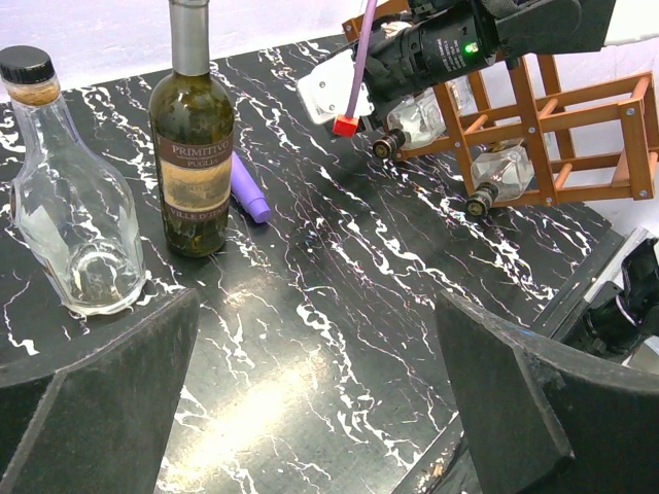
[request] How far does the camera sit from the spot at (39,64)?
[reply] About 24.2 centimetres.
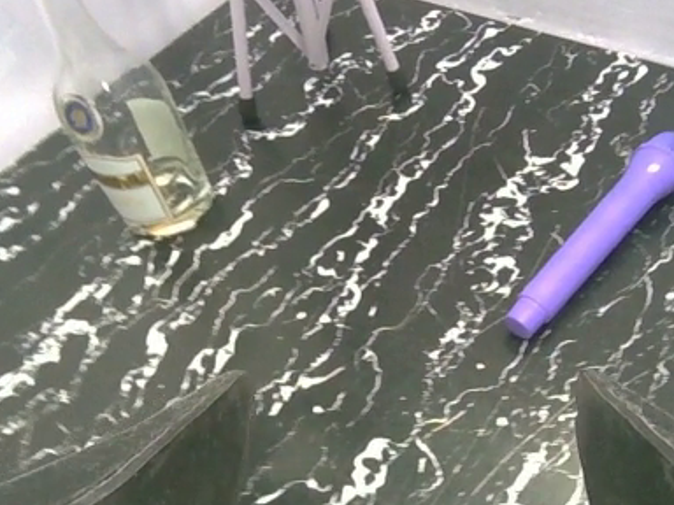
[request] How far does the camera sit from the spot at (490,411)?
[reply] About 48.3 centimetres.
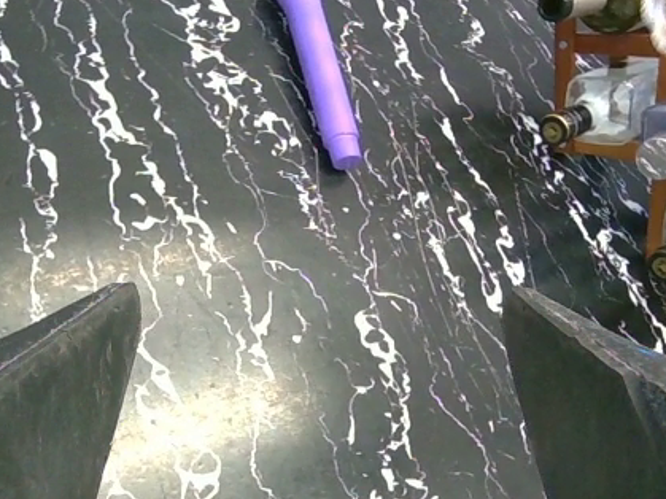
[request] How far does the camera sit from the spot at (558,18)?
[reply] About 50.9 centimetres.
